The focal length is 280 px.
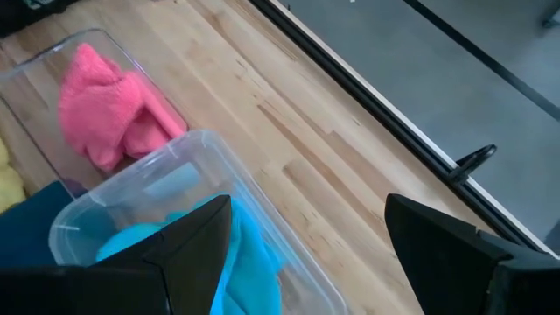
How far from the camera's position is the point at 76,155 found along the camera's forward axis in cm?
44.6

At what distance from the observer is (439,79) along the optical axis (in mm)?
1545

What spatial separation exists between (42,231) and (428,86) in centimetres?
166.3

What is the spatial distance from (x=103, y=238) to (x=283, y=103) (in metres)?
0.32

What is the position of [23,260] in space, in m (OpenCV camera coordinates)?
(-0.362, 0.140, 0.390)

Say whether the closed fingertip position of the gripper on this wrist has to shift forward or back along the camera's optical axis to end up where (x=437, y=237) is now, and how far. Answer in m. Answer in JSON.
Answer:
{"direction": "back", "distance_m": 0.033}

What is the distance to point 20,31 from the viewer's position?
0.52 meters

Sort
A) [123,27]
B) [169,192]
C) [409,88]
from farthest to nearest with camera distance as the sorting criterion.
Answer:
[409,88]
[123,27]
[169,192]

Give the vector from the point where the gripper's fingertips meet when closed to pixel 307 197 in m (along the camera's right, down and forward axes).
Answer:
(0.024, 0.041, 0.331)

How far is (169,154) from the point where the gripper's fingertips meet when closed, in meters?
0.23

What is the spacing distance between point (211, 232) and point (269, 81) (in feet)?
1.48

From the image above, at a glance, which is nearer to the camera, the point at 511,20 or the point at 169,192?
the point at 169,192

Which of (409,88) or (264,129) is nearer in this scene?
(264,129)

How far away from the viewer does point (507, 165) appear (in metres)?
1.39

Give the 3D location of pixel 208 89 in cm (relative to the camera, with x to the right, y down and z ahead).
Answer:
(-13.3, -12.1, 49.7)

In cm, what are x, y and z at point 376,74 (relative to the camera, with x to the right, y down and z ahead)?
(49.6, -45.4, 153.6)

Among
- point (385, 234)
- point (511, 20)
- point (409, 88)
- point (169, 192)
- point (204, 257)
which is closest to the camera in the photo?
point (204, 257)

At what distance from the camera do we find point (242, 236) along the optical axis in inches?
12.87

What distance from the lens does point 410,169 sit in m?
0.46

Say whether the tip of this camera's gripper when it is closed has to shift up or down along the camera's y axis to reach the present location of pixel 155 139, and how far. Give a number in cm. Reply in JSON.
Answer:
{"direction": "up", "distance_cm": 4.5}

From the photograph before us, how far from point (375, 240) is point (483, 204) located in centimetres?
17.5

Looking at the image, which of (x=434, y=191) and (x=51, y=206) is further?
(x=434, y=191)

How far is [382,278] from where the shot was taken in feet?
1.33

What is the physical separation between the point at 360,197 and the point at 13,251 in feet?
1.63

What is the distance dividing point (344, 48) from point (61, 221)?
1.58 meters

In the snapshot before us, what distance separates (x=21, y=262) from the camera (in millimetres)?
389

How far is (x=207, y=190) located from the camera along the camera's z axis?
420mm
